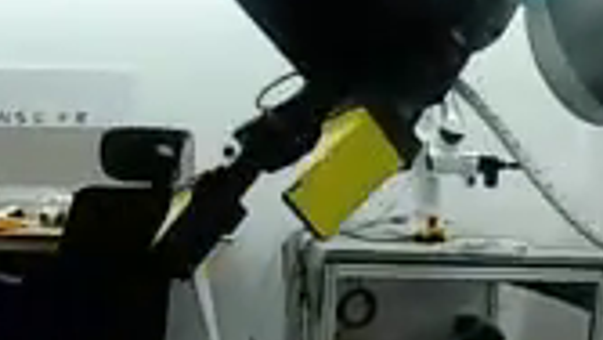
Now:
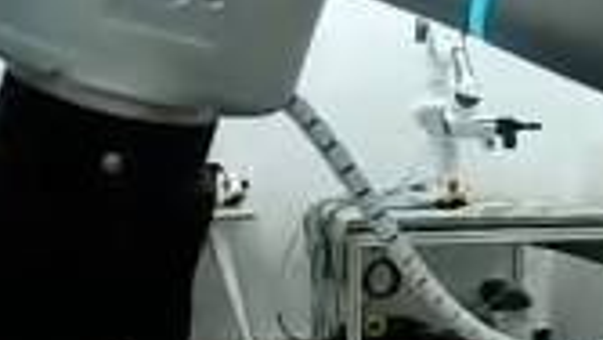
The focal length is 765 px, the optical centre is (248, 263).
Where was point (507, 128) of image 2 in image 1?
[488, 166]
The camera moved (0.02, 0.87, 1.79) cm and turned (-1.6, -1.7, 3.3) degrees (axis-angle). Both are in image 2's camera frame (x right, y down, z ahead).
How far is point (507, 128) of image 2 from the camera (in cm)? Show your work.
Match in image 1: (488, 166)
Lens distortion: too large to triangulate
Estimated depth ≈ 254.7 cm
